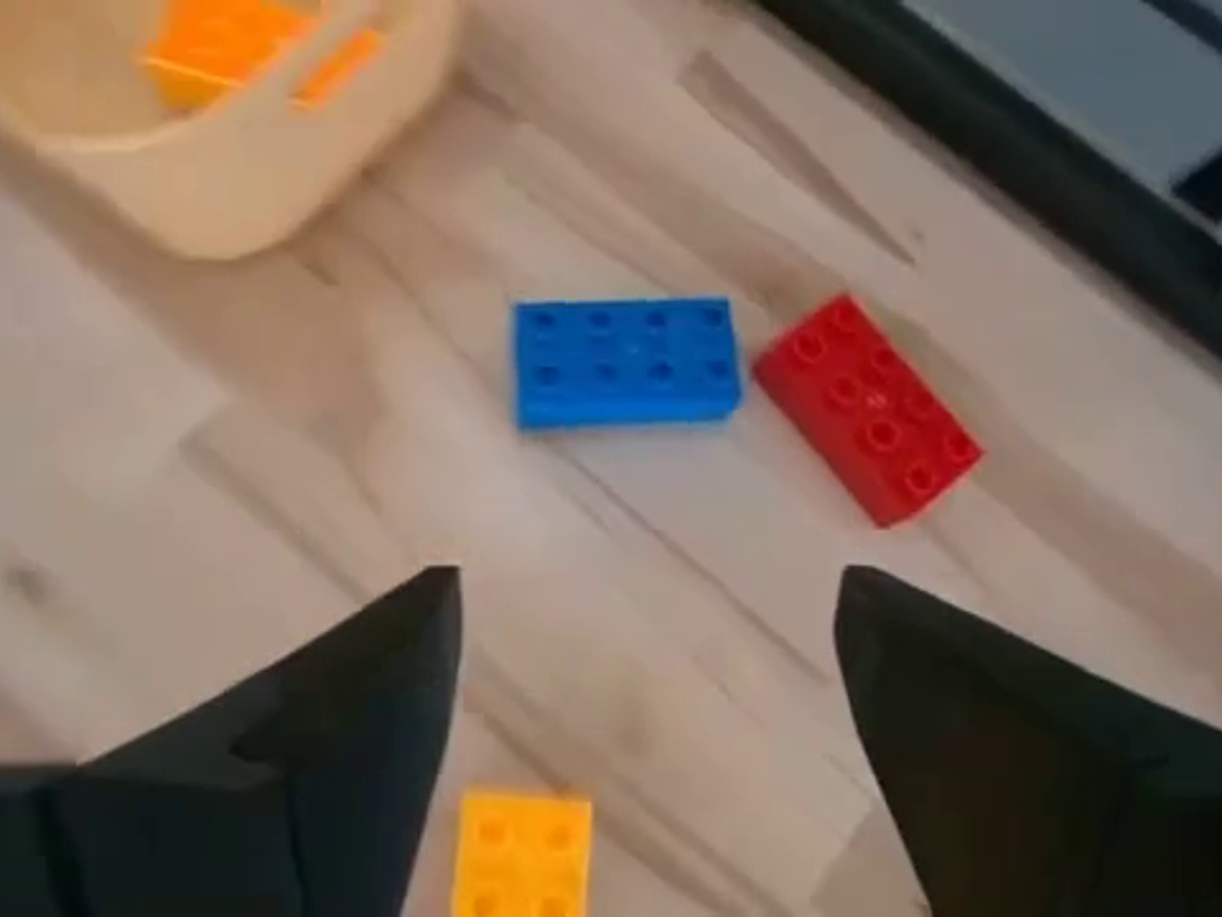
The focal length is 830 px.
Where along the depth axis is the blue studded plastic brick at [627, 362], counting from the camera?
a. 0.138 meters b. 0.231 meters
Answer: b
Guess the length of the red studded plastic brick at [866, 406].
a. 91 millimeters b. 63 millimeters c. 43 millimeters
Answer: b
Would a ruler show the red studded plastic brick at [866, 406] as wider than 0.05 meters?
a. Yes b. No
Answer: b
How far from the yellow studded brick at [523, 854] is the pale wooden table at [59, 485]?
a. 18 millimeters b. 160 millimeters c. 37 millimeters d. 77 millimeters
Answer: b
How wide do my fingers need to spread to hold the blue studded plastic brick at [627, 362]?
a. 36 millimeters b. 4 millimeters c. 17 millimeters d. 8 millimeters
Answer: a
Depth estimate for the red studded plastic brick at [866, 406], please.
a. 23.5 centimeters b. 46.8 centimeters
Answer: a
